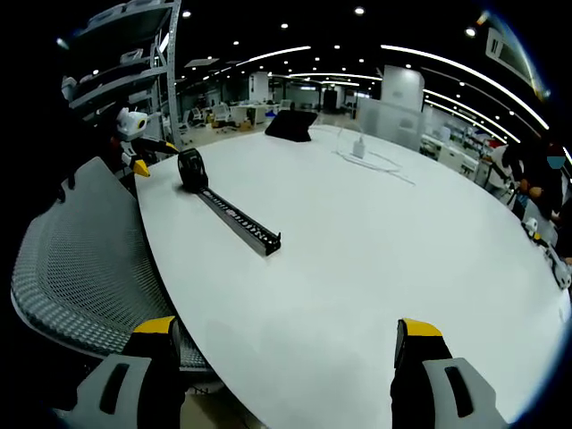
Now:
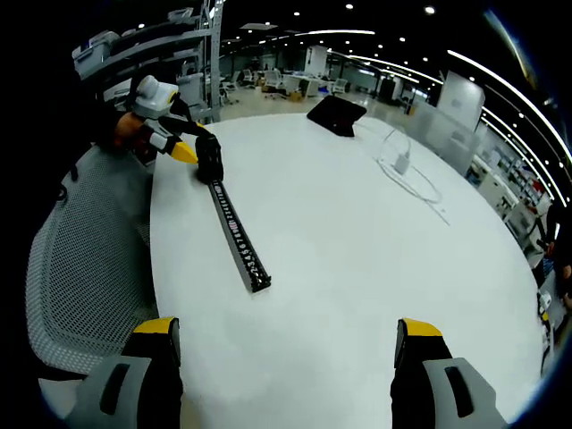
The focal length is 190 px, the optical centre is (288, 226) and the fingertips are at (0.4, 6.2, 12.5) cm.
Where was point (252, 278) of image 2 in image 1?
[263, 242]
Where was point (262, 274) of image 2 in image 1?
[271, 237]
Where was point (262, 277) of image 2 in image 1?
[272, 239]
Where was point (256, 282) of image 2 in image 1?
[268, 244]
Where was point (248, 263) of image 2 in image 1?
[255, 233]
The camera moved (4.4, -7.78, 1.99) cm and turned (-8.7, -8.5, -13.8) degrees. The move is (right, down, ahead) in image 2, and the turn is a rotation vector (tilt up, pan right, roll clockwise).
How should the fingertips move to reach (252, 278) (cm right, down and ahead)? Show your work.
Match in image 1: (263, 242)
Lens distortion: small
Without the rotation = (263, 242) rotated by (8.7, 8.5, 13.8) degrees = (292, 210)
Parallax in y = 210 - 278 = -68 px
Pixels from centre = 210 - 226 = -16 px
Depth = (focal length * move down - pixels from centre * move ahead) / parallax = (190 * (-7.78) - (-16) * 1.99) / (-68) = (-1478.2 - (-31.84)) / (-68) = -1446.36 / (-68) = 21.3 cm
Right of the camera ≈ -4.2 cm
Down from the camera ≈ 6.1 cm
Offset = (right, down, depth) - fingertips = (-4.2, 6.1, 21.3) - (0.4, 6.2, 12.5) = (-4.6, -0.1, 8.8) cm
Between the fingers? no
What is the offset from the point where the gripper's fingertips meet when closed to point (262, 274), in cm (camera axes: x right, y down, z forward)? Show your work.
Match in image 1: (271, 237)
Lens distortion: small
Without the rotation = (271, 237) rotated by (8.7, 8.5, 13.8) degrees = (300, 207)
Parallax in y = 207 - 274 = -67 px
Pixels from centre = 207 - 226 = -19 px
Depth = (focal length * move down - pixels from centre * move ahead) / parallax = (190 * (-7.78) - (-19) * 1.99) / (-67) = (-1478.2 - (-37.81)) / (-67) = -1440.39 / (-67) = 21.5 cm
Right of the camera ≈ -3.0 cm
Down from the camera ≈ 5.6 cm
Offset = (right, down, depth) - fingertips = (-3.0, 5.6, 21.5) - (0.4, 6.2, 12.5) = (-3.4, -0.6, 9.0) cm
Between the fingers? no
